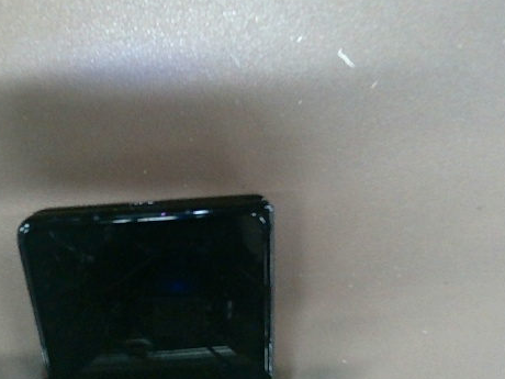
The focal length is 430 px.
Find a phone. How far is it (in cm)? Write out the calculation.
Position in the image: (150, 292)
Opposite edges: (44, 352), (272, 350)
Apparent size = √((272 − 44)² + (352 − 350)²) = 228 px
Real size ≈ 7.0 cm
Depth = focal length × real size / apparent size = 430 × 7.0 / 228 = 13.2 cm
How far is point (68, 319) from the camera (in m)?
0.125
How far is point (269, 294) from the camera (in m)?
0.126
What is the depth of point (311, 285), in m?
0.135
